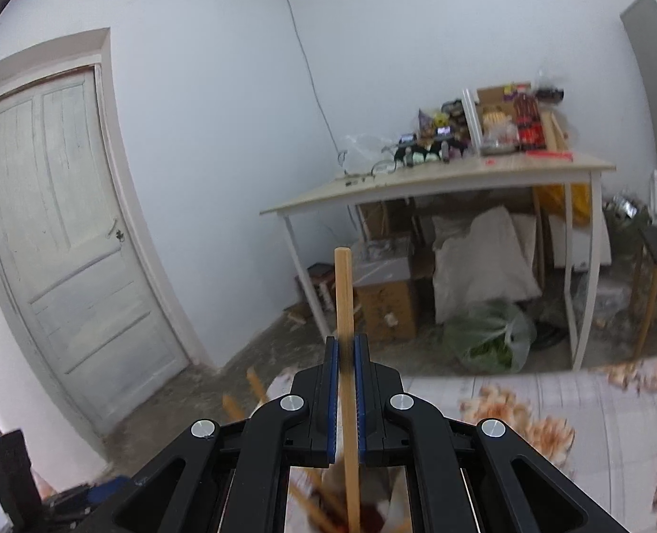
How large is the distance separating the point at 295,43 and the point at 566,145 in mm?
2201

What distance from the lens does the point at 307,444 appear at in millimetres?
65

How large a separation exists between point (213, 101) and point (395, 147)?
1.086 metres

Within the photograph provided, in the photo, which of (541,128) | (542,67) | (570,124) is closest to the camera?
(541,128)

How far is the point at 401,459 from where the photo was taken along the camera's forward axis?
6.3cm

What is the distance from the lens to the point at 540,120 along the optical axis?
790 mm

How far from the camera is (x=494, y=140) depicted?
1.060 metres

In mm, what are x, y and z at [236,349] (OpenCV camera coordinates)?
(-529, 468, 1559)

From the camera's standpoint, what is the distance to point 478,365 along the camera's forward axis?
0.840 metres

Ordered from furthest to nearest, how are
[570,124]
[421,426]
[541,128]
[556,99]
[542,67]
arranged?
[570,124], [556,99], [542,67], [541,128], [421,426]

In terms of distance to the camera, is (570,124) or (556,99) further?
(570,124)

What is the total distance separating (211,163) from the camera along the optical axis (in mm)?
1450

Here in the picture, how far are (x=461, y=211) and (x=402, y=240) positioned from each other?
0.498m

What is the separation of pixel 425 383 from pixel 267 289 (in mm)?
1453

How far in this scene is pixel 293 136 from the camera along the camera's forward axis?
195.1 cm

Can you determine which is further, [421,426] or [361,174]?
[361,174]

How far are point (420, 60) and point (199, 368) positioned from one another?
2428 mm

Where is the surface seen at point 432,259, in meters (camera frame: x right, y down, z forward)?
(0.443, -0.030, 1.196)

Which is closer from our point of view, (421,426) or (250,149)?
(421,426)

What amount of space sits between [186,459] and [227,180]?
1664 millimetres

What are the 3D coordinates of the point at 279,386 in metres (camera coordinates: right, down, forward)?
(-0.091, 0.215, 0.488)

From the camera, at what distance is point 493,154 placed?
0.965 m

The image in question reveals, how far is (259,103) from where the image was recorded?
169.4 centimetres
